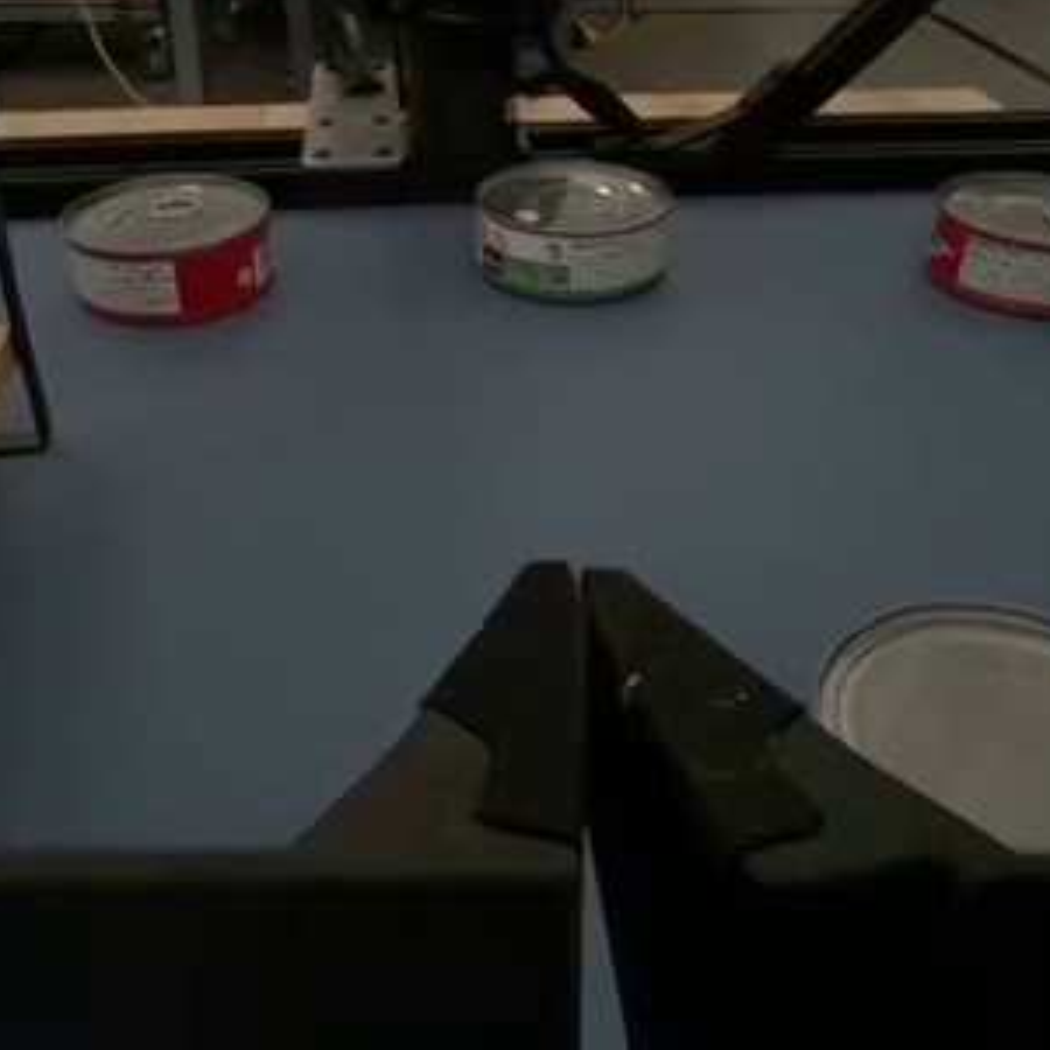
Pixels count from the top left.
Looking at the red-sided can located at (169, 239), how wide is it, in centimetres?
8 centimetres.

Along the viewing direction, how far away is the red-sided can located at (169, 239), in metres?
0.45 metres.

